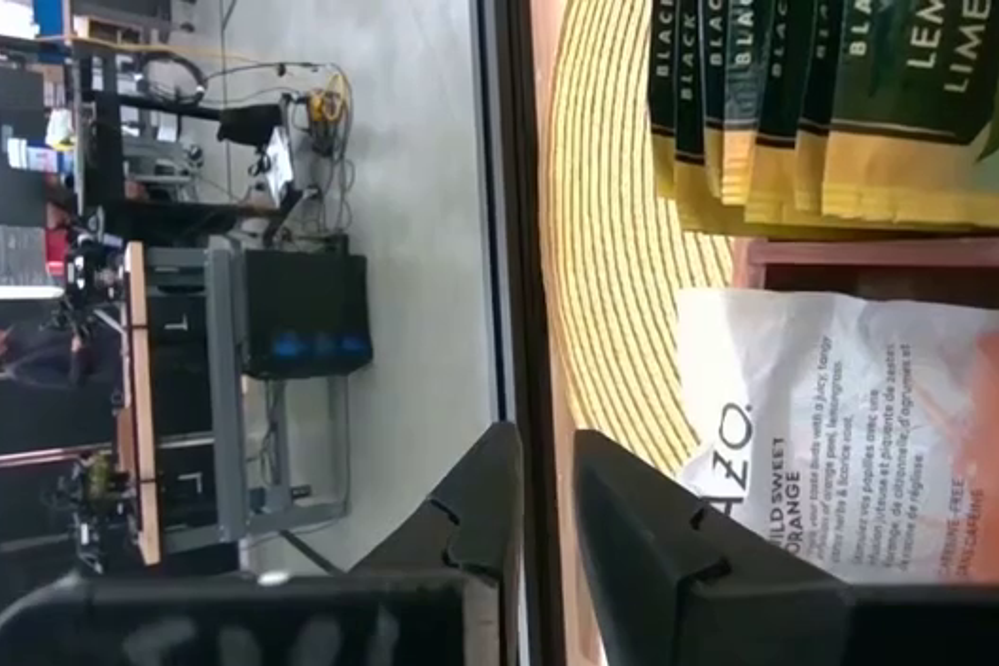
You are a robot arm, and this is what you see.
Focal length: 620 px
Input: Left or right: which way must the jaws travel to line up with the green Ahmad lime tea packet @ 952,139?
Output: right
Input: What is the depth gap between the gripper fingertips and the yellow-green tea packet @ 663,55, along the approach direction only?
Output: 0.6 inches
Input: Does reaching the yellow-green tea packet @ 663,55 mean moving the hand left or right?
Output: right
